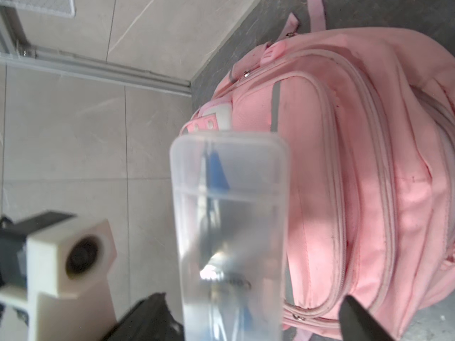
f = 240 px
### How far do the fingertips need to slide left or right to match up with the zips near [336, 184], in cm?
right by 6.9 centimeters

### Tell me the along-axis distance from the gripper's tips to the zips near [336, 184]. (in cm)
10.5 centimeters

